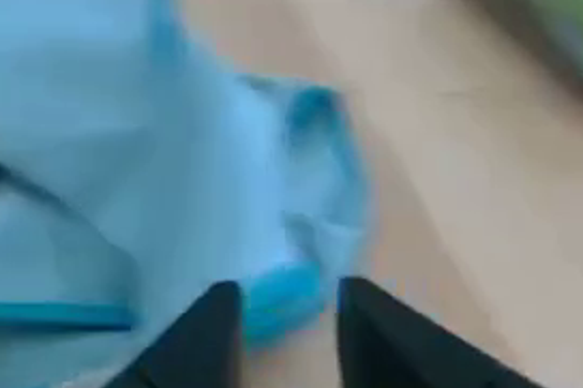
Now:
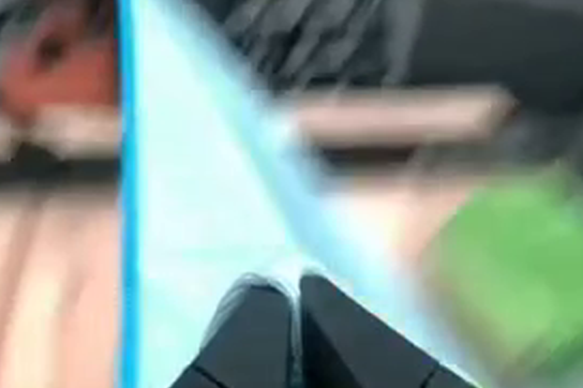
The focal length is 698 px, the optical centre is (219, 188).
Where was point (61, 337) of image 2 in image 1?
out of view
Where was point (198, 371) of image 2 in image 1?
on the gripper
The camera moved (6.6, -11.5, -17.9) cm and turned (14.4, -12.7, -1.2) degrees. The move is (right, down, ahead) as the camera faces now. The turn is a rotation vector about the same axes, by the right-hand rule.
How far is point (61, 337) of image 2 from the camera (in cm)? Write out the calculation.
Match in image 1: out of view, so can't triangulate
Estimated depth ≈ 55.3 cm
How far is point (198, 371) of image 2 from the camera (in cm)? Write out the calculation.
Match in image 1: it moves with the camera, so can't triangulate
Estimated depth ≈ 7.3 cm
